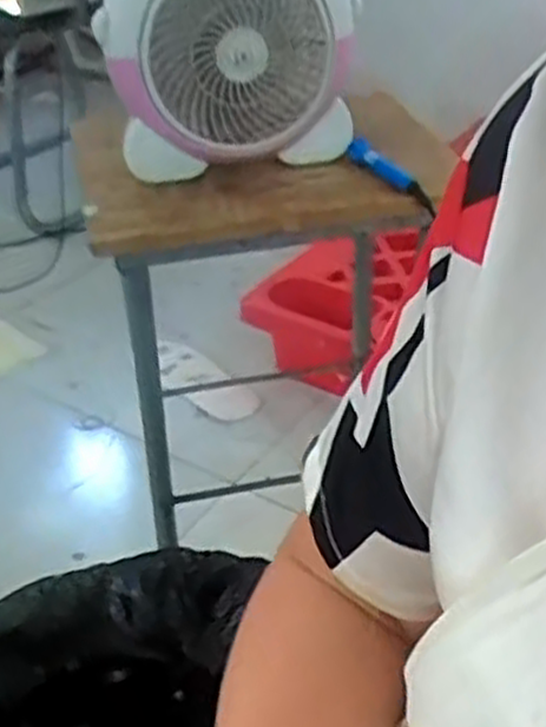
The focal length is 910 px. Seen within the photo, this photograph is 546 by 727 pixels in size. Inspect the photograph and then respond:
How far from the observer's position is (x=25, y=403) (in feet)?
4.723

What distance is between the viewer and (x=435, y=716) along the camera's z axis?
0.283 m

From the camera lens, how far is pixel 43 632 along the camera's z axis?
0.819 meters

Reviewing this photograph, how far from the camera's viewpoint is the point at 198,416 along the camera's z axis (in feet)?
4.433

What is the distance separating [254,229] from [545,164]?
0.657 metres

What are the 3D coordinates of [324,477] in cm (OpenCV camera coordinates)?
(2.3, 5.1, 40.2)

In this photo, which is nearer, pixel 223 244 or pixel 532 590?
pixel 532 590

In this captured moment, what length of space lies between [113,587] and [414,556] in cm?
52.2

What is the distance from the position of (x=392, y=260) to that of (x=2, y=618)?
922mm

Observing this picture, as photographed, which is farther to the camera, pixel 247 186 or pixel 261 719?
pixel 247 186

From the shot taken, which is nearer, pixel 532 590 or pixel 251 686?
pixel 532 590

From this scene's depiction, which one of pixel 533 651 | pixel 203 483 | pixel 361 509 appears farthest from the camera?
pixel 203 483

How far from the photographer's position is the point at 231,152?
95.3 centimetres

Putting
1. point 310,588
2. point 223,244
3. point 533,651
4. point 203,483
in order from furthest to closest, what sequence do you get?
point 203,483 → point 223,244 → point 310,588 → point 533,651

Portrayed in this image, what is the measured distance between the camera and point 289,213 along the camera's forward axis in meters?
0.919

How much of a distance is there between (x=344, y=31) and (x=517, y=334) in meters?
0.689

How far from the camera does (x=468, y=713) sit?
10.48 inches

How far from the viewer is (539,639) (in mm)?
242

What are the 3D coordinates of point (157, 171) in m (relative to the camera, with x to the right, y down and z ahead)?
(-0.118, -0.197, 0.926)

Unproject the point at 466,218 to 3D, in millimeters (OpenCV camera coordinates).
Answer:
(63, -47, 294)

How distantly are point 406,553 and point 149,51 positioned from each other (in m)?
0.626

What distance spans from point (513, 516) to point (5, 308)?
62.56 inches

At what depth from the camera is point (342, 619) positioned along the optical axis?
40.5 centimetres
